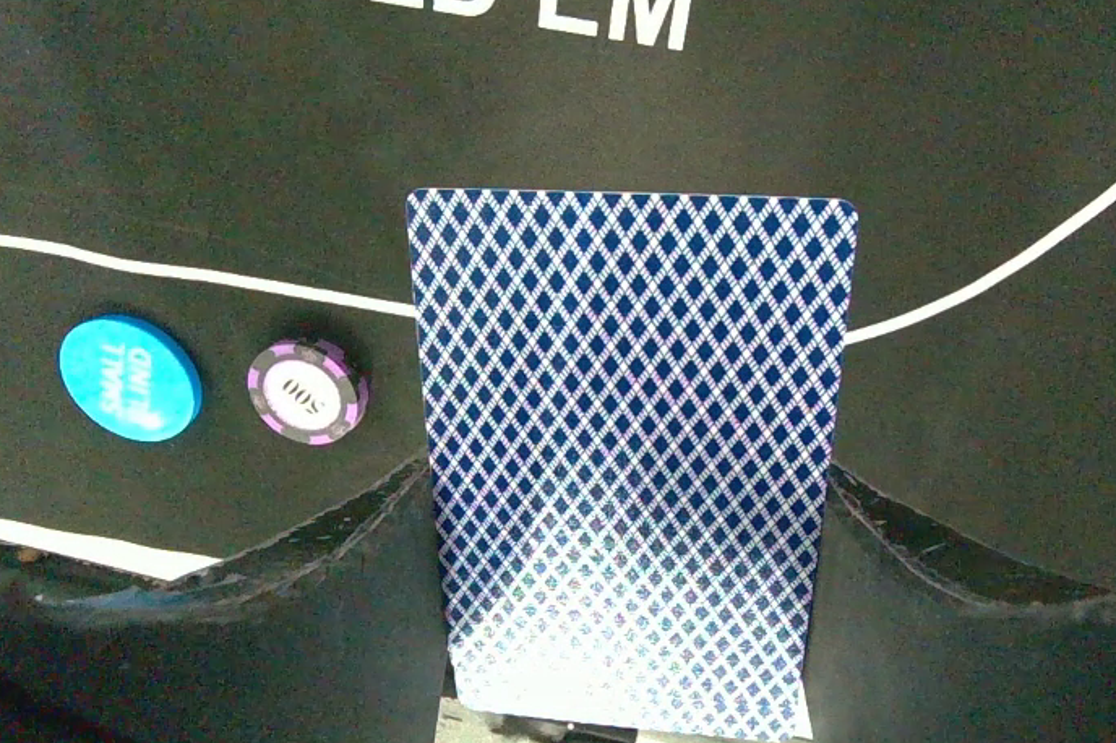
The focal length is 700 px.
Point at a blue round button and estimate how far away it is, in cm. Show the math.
Location: (128, 370)
Opposite edges: (78, 326), (182, 430)
Apparent size = sqrt((182 - 78)**2 + (430 - 326)**2) = 147 px
True size ~ 5.0 cm
Depth = focal length * true size / apparent size = 700 * 5.0 / 147 = 23.8 cm
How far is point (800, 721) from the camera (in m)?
0.123
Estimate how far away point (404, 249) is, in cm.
22.9
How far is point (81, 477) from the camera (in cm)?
28.3
